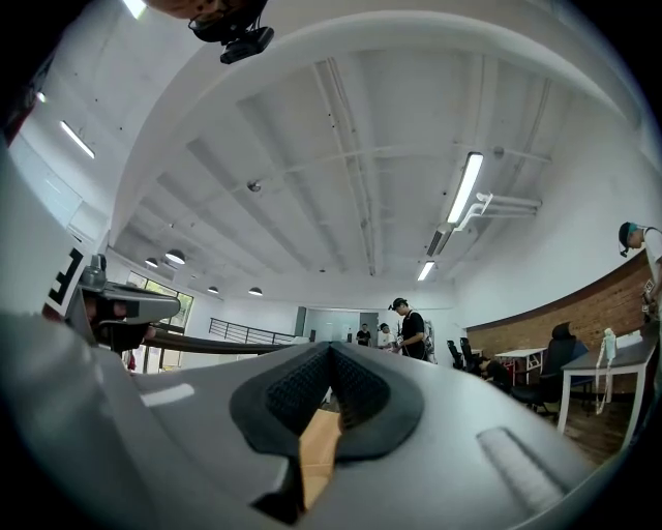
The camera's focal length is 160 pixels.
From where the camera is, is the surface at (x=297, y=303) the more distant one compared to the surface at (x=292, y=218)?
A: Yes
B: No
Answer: A
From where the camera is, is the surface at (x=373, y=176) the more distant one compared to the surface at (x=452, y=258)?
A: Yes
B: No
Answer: B
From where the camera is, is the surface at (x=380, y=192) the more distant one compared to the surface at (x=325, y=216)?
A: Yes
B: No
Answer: B
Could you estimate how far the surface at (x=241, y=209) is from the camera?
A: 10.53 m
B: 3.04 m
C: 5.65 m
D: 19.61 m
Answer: B
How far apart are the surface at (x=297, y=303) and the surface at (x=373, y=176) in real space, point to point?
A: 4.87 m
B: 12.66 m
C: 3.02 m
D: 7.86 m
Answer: A
